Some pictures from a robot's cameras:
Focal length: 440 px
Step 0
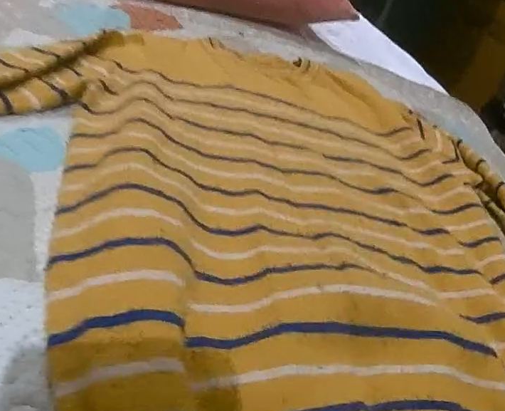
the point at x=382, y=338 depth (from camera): 8.0 in
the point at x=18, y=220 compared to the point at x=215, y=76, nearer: the point at x=18, y=220
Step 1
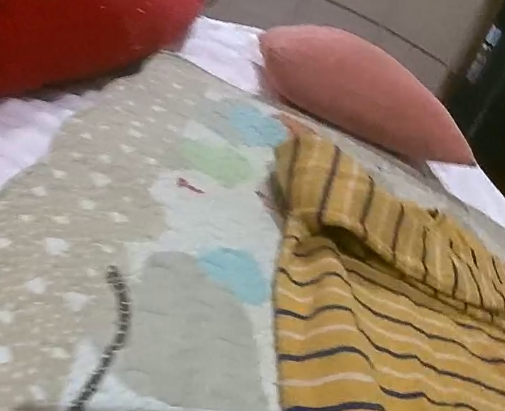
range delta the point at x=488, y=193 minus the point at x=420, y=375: 27.8 in
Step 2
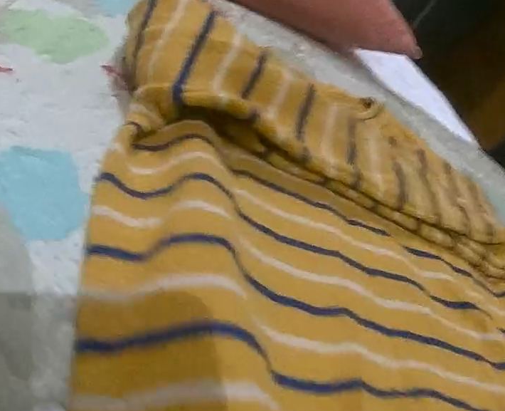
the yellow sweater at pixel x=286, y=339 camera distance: 6.7 in
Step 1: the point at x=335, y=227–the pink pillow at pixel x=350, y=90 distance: 15.8 in
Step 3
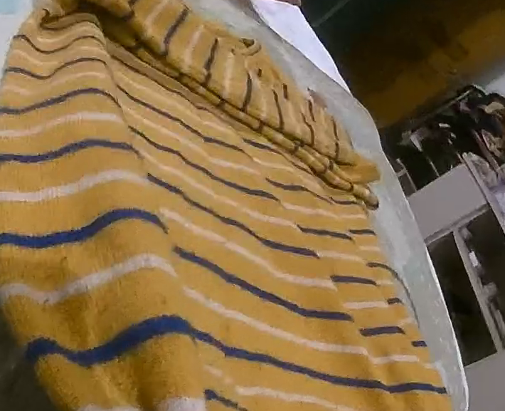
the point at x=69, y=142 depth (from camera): 6.0 in
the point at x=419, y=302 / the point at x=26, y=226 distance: 19.5 in
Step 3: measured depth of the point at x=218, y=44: 15.1 in
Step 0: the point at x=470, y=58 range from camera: 103.8 in
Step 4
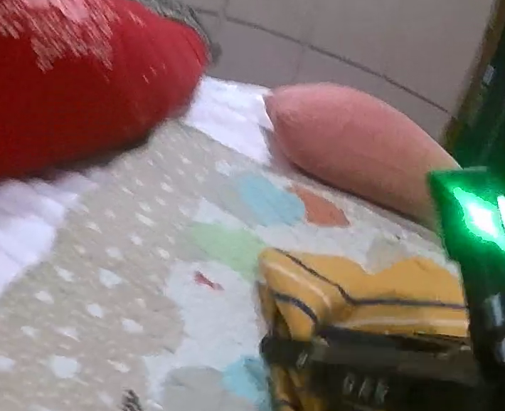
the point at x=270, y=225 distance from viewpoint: 19.8 in
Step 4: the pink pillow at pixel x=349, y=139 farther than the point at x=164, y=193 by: 8.7 in
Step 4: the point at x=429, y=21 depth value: 80.0 in
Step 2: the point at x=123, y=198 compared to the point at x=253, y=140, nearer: the point at x=123, y=198
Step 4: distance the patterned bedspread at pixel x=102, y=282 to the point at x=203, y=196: 8.4 in
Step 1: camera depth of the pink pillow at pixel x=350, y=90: 27.7 in
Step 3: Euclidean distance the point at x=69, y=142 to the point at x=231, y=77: 9.5 in
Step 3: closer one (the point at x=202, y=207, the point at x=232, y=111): the point at x=202, y=207
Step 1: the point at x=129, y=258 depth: 10.8 in
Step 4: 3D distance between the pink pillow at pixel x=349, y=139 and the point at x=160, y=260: 17.1 in
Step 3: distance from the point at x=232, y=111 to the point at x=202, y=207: 5.6 in
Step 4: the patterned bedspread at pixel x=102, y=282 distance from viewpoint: 11.6 in
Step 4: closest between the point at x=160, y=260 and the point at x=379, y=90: the point at x=160, y=260
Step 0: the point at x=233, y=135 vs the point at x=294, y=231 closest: the point at x=294, y=231
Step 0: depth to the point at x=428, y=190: 15.4 in
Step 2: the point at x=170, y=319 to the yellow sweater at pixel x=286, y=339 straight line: 2.4 in
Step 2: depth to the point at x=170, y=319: 5.0 in
